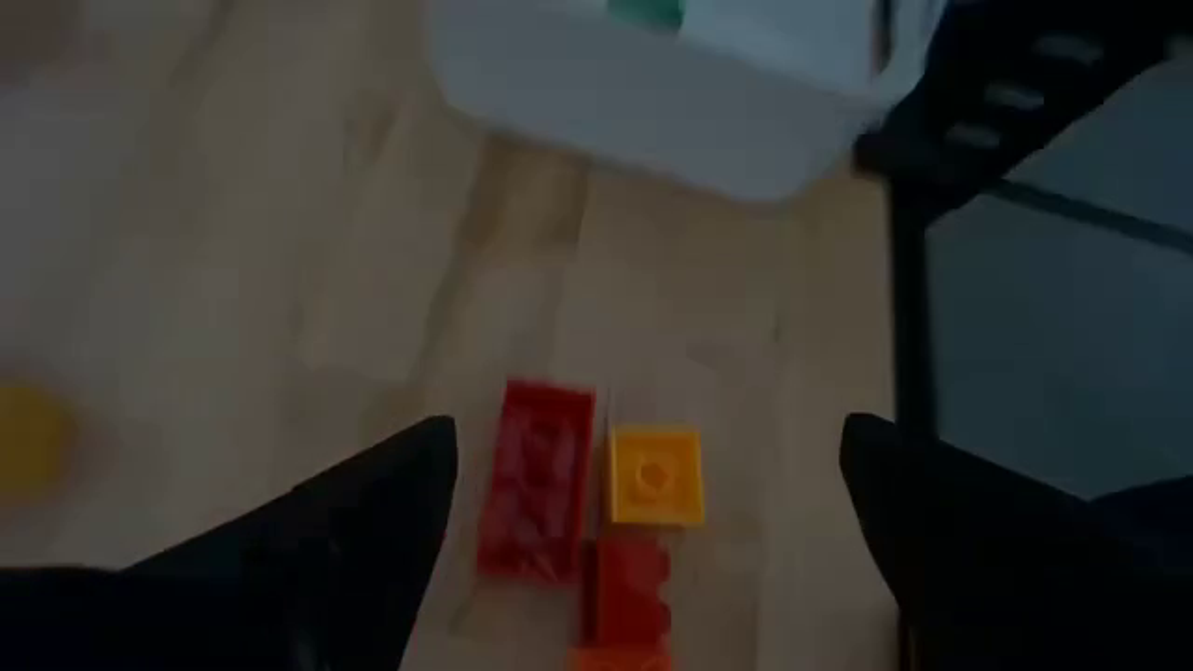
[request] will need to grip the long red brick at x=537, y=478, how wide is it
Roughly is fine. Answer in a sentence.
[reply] To grasp the long red brick at x=537, y=478, the gripper must open about 3cm.
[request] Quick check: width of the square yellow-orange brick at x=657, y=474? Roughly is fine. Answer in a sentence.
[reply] To fit around the square yellow-orange brick at x=657, y=474, the fingers should spread 3cm.
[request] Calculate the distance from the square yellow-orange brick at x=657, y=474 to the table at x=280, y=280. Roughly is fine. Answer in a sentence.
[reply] The 3D distance between the square yellow-orange brick at x=657, y=474 and the table at x=280, y=280 comes to 16cm.
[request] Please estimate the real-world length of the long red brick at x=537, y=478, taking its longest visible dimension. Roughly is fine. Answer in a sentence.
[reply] The longest side of the long red brick at x=537, y=478 is approximately 6cm.
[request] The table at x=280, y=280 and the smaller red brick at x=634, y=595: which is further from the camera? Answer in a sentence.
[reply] Comparing how far the table at x=280, y=280 and the smaller red brick at x=634, y=595 are from the camera, the farther is the table.
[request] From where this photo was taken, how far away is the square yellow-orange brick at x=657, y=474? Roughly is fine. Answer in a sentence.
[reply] The z-distance from the camera to the square yellow-orange brick at x=657, y=474 is 21cm.
